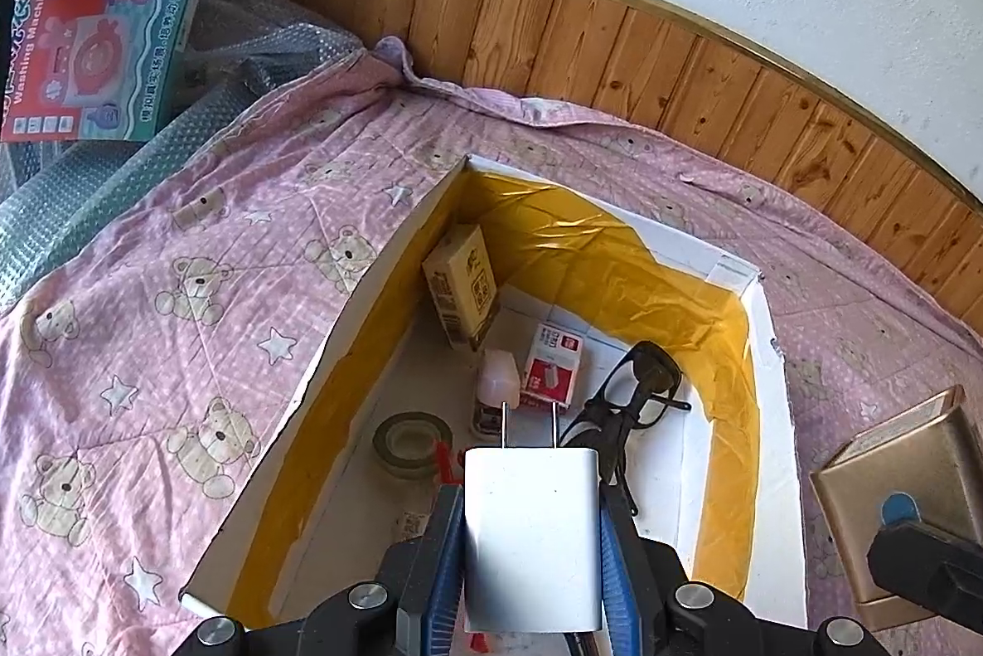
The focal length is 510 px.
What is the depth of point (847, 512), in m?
0.11
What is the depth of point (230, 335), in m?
0.32
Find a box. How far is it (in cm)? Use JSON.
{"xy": [457, 270], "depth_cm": 32.4}
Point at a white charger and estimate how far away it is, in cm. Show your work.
Position in the image: (531, 502)
Edge pixels: (466, 518), (598, 518)
Size in pixels = 598 − 466 = 132 px
True size ≈ 2.9 cm
Depth = focal length × true size / size in pixels = 510 × 2.9 / 132 = 11.2 cm
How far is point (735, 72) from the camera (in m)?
0.53
